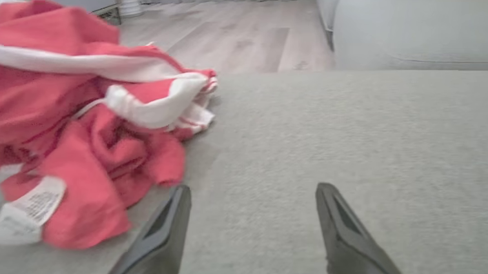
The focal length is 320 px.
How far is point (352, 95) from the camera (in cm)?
32.8
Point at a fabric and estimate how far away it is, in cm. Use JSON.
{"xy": [6, 85], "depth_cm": 18.8}
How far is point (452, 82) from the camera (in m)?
0.337
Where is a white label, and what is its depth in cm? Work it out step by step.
Pixel: (26, 213)
Opposite edges: (10, 244), (45, 177)
Size in the image = sqrt((45 - 10)^2 + (244 - 177)^2) = 76 px
Real size: about 4.4 cm
Distance from the camera = focal length * real size / size in the image = 320 * 4.4 / 76 = 18.5 cm
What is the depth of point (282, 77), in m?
0.391
